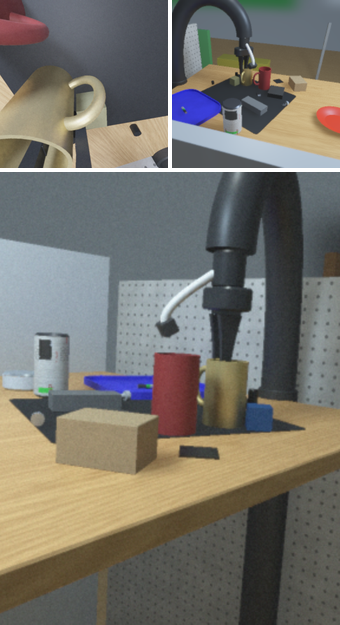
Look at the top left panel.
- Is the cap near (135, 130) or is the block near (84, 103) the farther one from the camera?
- The cap.
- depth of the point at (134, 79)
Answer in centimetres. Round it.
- The camera is 16 cm from the point at (134, 79).
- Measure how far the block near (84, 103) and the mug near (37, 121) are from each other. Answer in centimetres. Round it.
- It comes to 9 cm.
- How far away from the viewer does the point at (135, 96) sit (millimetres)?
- That's 177 mm.
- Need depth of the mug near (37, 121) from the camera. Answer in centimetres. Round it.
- I'd say 6 cm.
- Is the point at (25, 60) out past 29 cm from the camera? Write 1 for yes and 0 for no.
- 0
